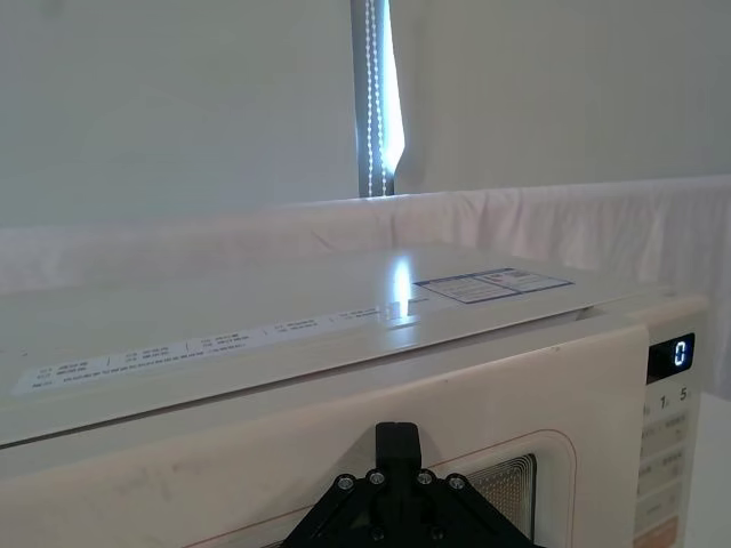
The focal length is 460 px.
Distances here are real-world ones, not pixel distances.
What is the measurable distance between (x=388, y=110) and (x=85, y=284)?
1.826 feet

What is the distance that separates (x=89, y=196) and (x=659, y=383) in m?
0.679

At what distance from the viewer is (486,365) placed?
0.636ft

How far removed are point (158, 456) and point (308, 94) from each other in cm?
67.5

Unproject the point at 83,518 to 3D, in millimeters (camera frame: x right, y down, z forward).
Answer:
(-88, 76, 138)

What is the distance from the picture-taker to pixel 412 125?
80.9cm

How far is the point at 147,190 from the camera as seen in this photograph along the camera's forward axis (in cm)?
64.6

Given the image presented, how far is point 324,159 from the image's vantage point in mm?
751

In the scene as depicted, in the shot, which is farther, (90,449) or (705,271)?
(705,271)

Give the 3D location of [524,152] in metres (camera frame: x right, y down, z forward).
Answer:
(0.312, -0.243, 0.906)

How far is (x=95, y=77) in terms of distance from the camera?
0.600 meters

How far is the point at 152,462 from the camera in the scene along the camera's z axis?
14.4 cm

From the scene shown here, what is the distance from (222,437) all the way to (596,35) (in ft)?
3.456

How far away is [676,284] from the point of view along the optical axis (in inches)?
32.43

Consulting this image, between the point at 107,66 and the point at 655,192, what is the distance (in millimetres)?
856

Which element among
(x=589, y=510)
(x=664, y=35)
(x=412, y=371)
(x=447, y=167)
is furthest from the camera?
(x=664, y=35)

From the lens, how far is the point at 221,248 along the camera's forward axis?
0.466 meters

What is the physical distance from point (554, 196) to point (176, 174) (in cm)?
55.3

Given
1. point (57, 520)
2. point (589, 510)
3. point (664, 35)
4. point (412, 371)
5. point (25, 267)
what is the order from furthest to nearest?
1. point (664, 35)
2. point (25, 267)
3. point (589, 510)
4. point (412, 371)
5. point (57, 520)

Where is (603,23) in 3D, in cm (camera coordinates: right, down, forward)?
(47.1, -50.4, 90.3)

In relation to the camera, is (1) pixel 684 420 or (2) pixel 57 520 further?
(1) pixel 684 420

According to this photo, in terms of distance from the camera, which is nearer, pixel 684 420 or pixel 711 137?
pixel 684 420

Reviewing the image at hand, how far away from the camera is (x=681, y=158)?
1.063 m
